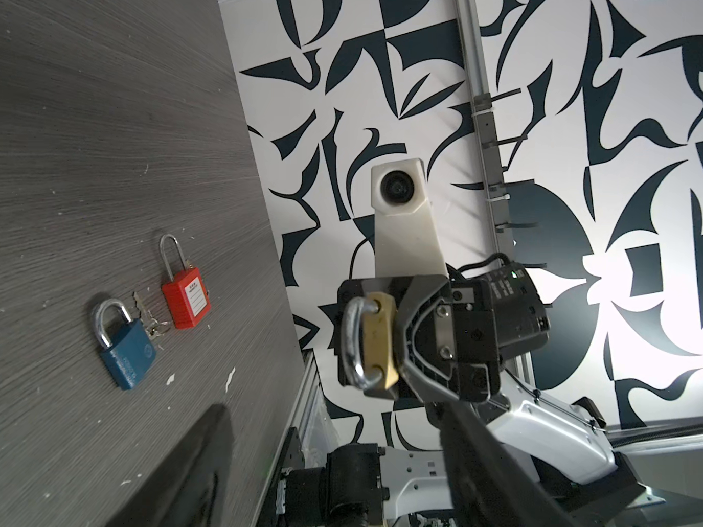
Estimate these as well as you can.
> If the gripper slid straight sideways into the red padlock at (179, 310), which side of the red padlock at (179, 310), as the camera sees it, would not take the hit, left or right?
Left.
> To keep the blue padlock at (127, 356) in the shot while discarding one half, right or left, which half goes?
Right.
